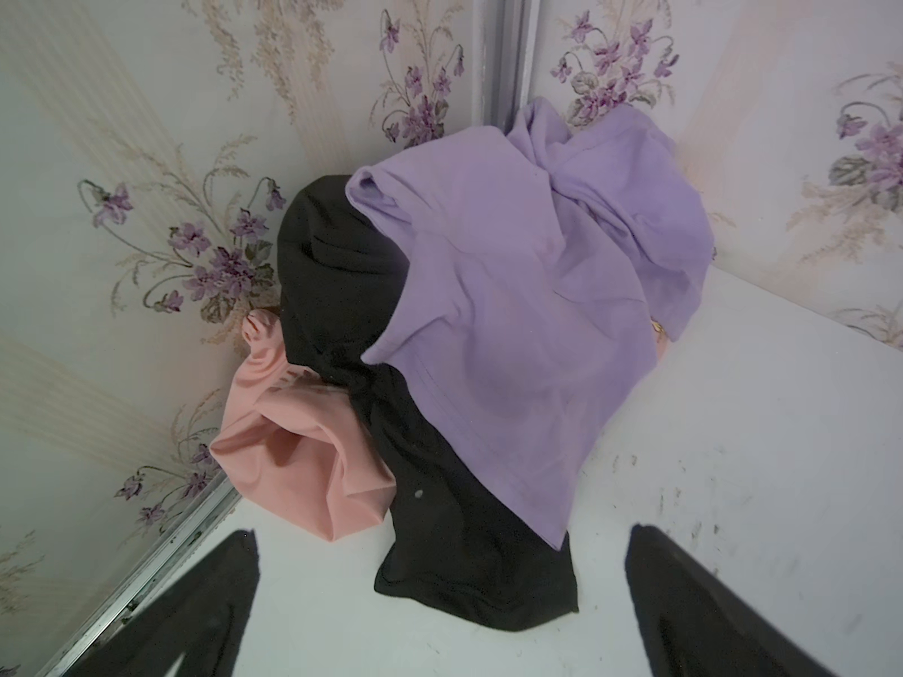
pixel of the lilac cloth: (495, 294)
salmon-pink cloth pixel: (290, 457)
gripper advance to level with the black cloth at (438, 528): 4 inches
